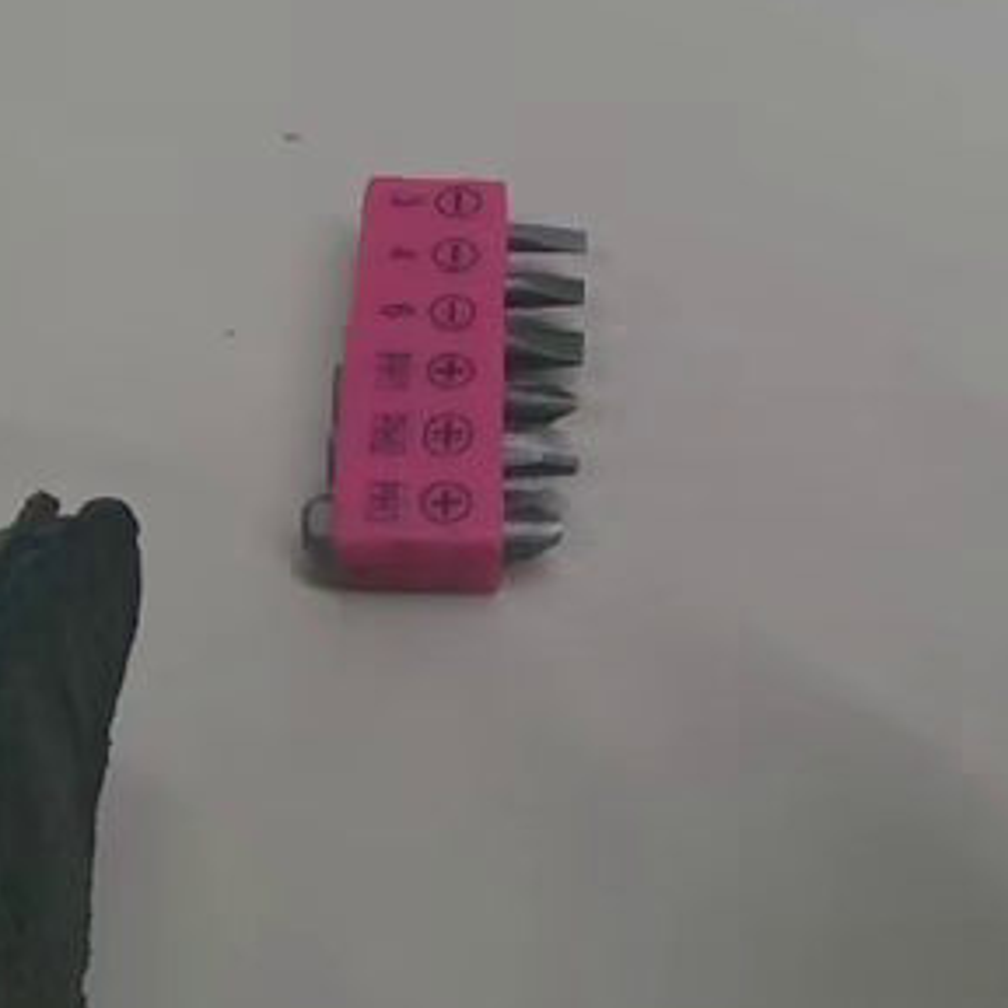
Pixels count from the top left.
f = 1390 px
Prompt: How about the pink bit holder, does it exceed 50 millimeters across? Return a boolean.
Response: false

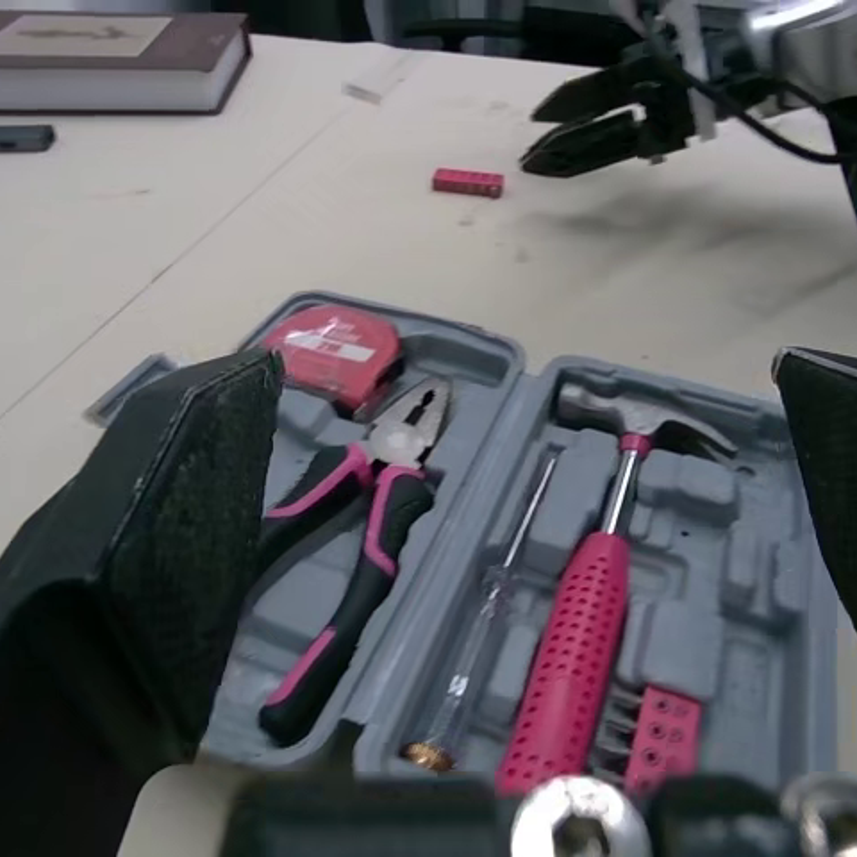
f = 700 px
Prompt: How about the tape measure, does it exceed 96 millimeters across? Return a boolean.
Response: false

